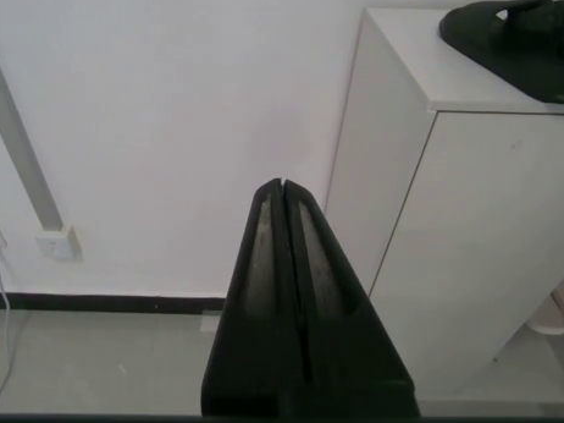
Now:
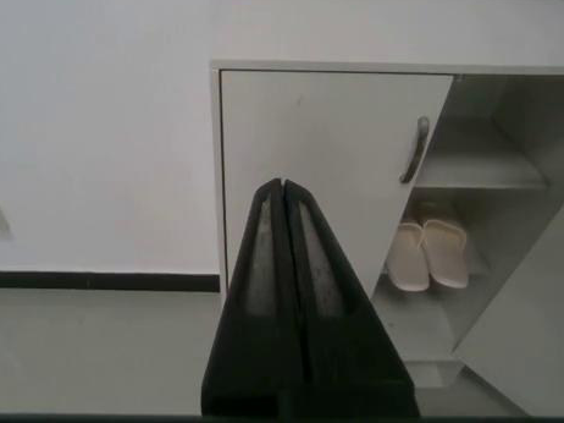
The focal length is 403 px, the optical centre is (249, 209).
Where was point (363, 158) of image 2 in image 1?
[561, 205]
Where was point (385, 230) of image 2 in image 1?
[552, 277]
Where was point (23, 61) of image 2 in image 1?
[126, 82]
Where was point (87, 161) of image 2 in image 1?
[177, 186]
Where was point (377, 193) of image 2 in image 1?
[561, 241]
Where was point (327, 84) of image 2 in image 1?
[556, 128]
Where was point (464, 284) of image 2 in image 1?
out of view
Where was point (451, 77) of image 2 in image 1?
out of view
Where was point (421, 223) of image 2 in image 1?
hidden
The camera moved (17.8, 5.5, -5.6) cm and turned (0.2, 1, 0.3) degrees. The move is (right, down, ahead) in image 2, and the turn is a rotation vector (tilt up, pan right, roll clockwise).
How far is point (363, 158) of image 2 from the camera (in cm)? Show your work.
Same point in image 1: (561, 205)
Lens distortion: small
Without the rotation = (561, 205) rotated by (-0.2, -1, -0.3) degrees = (550, 205)
Parallax in x = 550 - 363 = 187 px
Pixels from centre = 550 - 249 = 301 px
Depth = (focal length · move right - pixels from centre · move ahead) / parallax = (403 · 17.8 - 301 · (-5.6)) / 187 = (7173.4 - (-1685.6)) / 187 = 8859 / 187 = 47.4 cm
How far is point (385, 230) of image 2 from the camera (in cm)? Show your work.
Same point in image 1: (552, 277)
Lens distortion: small
Without the rotation = (552, 277) rotated by (-0.2, -1, -0.3) degrees = (542, 276)
Parallax in x = 542 - 385 = 157 px
Pixels from centre = 542 - 249 = 293 px
Depth = (focal length · move right - pixels from centre · move ahead) / parallax = (403 · 17.8 - 293 · (-5.6)) / 157 = (7173.4 - (-1640.8)) / 157 = 8814.2 / 157 = 56.1 cm
